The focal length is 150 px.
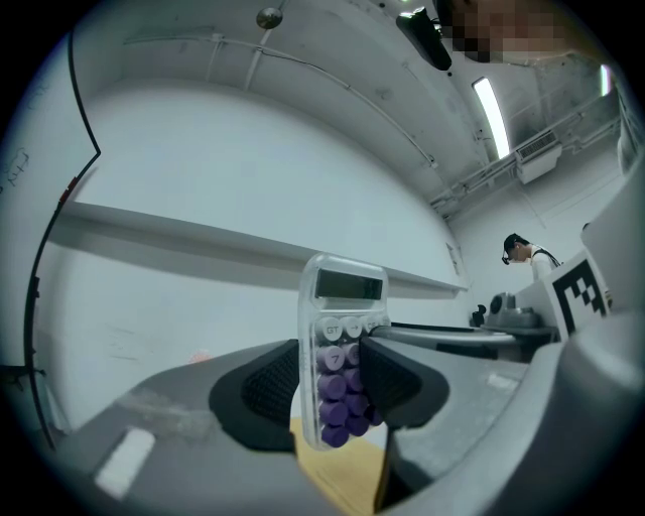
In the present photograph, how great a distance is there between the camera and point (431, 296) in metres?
1.420

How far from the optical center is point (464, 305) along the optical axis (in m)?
2.104

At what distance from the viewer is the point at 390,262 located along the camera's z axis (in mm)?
923

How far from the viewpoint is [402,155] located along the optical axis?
1563 millimetres

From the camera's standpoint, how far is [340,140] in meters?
1.252

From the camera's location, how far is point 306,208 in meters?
0.699

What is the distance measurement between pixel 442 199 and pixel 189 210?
10.213 feet

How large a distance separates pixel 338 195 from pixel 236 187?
56.8cm

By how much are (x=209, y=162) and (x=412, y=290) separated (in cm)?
163.7

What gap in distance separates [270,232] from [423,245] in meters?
1.446

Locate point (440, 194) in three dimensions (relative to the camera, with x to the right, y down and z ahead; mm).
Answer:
(1908, -1120, 2037)

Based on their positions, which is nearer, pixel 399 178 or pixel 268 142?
pixel 268 142

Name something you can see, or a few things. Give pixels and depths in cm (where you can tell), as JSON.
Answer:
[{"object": "calculator", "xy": [341, 347], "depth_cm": 10.2}, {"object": "person", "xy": [525, 252]}]

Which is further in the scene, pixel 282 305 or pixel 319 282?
pixel 282 305

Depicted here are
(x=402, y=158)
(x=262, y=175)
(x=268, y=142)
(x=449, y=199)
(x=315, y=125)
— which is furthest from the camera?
(x=449, y=199)

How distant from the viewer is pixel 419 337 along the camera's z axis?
8.4cm

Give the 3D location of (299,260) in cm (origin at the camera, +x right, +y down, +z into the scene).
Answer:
(-12.8, -0.4, 74.0)

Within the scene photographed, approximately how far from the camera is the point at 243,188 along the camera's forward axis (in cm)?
55.1
